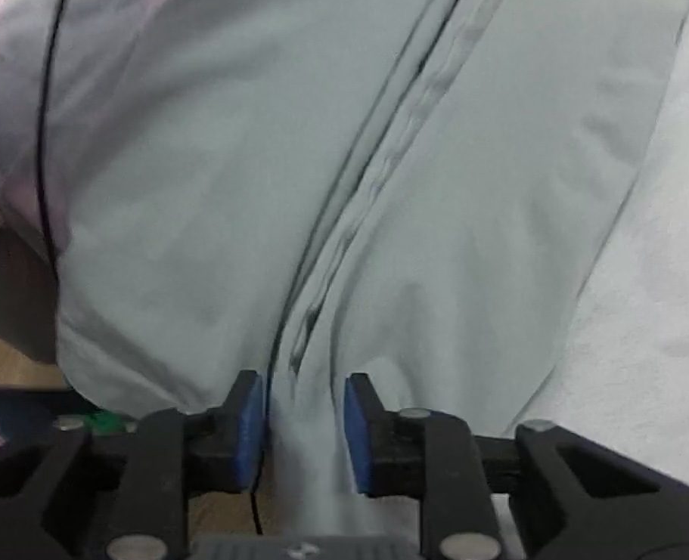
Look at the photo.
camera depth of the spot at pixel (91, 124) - 22 centimetres.
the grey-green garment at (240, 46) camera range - 21 centimetres.
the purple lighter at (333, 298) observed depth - No purple lighter in view.
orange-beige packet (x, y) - No orange-beige packet in view.
